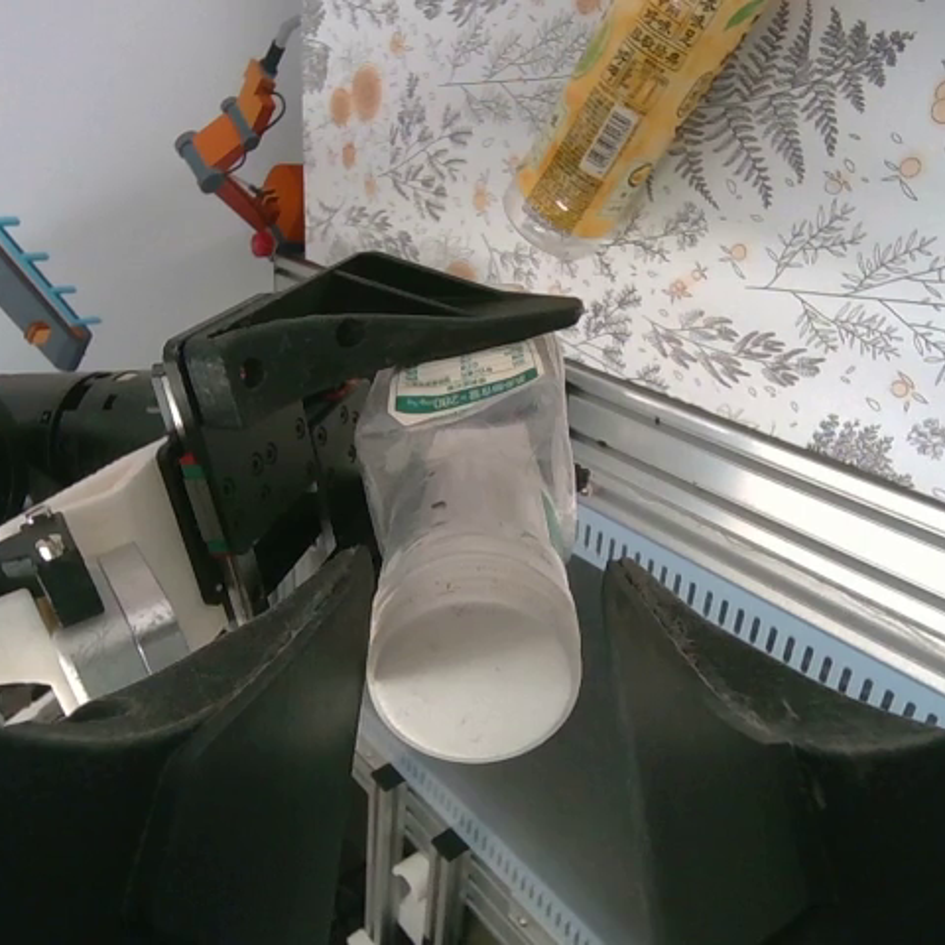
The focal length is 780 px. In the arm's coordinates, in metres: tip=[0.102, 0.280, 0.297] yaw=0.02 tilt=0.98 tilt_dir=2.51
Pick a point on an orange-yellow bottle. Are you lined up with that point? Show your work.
Orange-yellow bottle: pixel (621, 109)
Spot straight below the gripper: (487, 569)
Offset right in the picture ≈ -0.168 m, after correcting for the viewing angle (in raw pixels, the point is right of the landing spot)
Offset up in the picture ≈ 0.106 m
Picture right, in the arm's axes = (cos(yaw), sin(yaw)) = (cos(0.02), sin(0.02)) = (1.000, 0.020)
Picture up, in the arm's axes = (-sin(yaw), cos(yaw)) = (-0.020, 1.000)
Move = offset right × picture right + offset up × picture up = -0.168 × (1.000, 0.020) + 0.106 × (-0.020, 1.000) = (-0.170, 0.103) m
New position = tip + move = (0.102, 0.280) + (-0.170, 0.103) = (-0.068, 0.383) m
Distance to move = √((-0.170)² + 0.103²) = 0.199 m
Lined up (within 0.02 m)? 0.199 ≥ 0.02, so no
